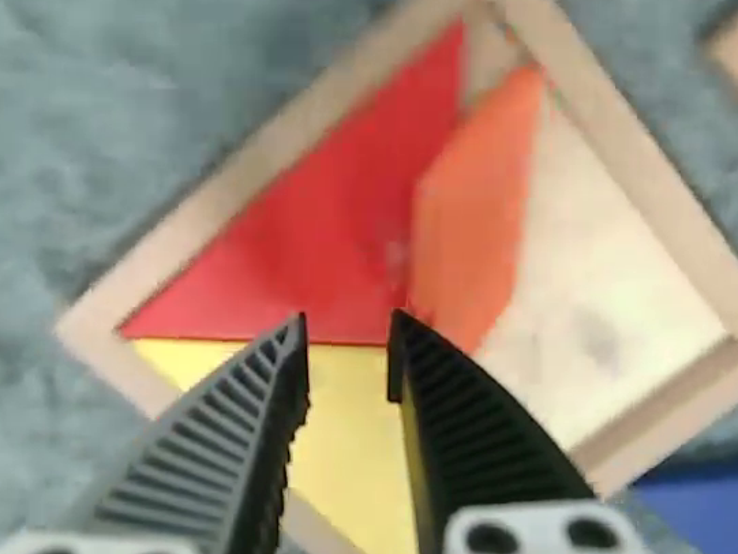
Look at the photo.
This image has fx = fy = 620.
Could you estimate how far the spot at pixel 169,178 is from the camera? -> 123 mm
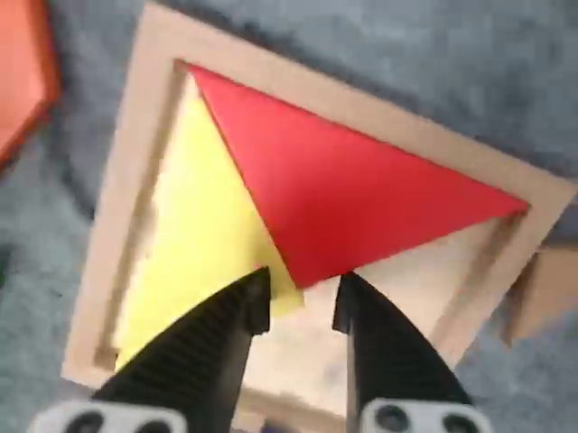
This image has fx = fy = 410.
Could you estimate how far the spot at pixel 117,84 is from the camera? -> 124 mm
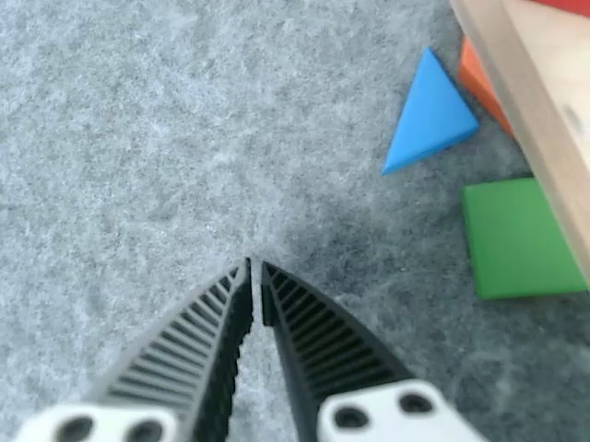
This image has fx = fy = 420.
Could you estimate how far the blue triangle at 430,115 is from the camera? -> 128 mm
